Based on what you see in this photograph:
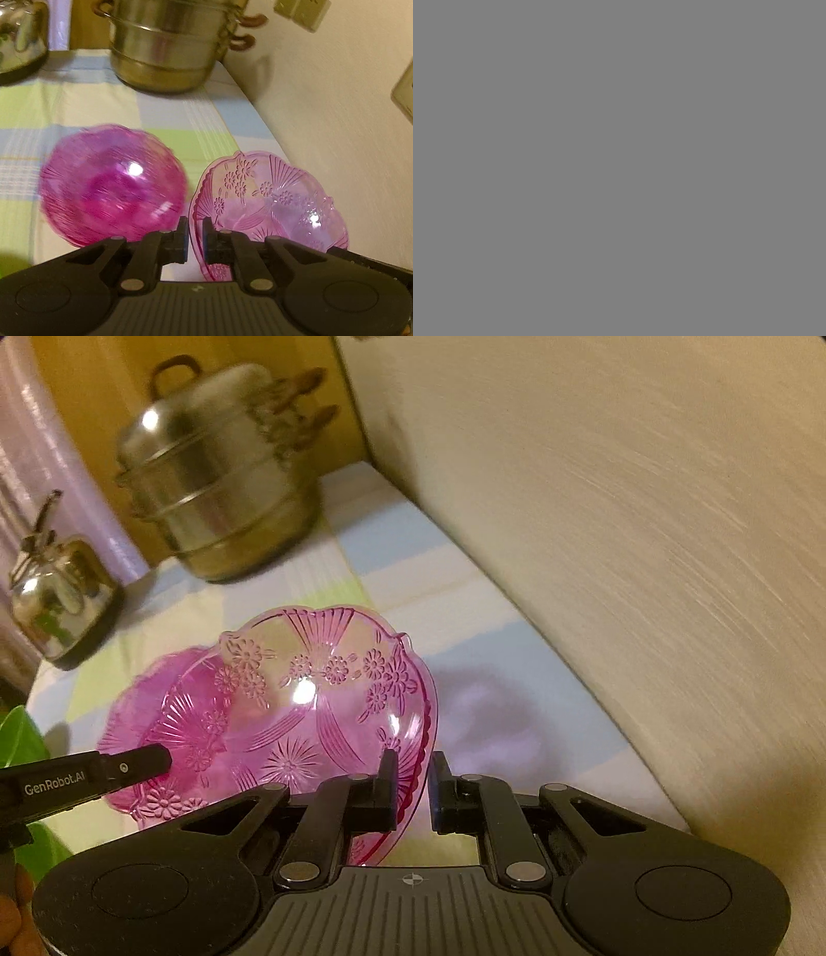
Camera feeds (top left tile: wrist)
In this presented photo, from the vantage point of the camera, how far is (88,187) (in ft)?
0.855

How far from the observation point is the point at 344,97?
327mm

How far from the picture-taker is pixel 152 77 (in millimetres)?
407

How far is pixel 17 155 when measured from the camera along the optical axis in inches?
9.88

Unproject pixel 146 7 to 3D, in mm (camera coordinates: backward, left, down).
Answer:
(-307, 104, -288)

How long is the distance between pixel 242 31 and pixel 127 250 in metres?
0.690

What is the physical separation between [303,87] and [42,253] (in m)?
0.528

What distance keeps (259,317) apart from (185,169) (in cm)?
30.4

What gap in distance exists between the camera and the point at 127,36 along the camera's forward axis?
0.354m

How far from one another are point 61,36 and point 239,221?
25.91 inches

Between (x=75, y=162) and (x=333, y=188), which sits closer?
(x=75, y=162)

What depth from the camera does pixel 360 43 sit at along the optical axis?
0.268m

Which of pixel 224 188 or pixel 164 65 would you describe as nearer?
pixel 224 188

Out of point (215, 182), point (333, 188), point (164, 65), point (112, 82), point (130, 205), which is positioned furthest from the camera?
point (112, 82)

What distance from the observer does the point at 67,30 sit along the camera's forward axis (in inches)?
17.26

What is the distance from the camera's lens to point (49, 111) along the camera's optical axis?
0.326 m

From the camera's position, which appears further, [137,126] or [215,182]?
[137,126]

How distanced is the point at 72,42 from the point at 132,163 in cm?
49.3

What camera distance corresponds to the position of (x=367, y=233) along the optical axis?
0.938 feet

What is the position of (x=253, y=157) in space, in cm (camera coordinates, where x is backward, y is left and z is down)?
(-23.6, -5.2, -1.1)

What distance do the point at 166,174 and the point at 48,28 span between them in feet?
1.576

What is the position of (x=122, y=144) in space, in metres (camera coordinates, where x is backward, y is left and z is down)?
(-0.290, 0.117, -0.032)

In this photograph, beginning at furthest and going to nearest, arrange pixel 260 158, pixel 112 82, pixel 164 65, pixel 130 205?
1. pixel 112 82
2. pixel 164 65
3. pixel 130 205
4. pixel 260 158
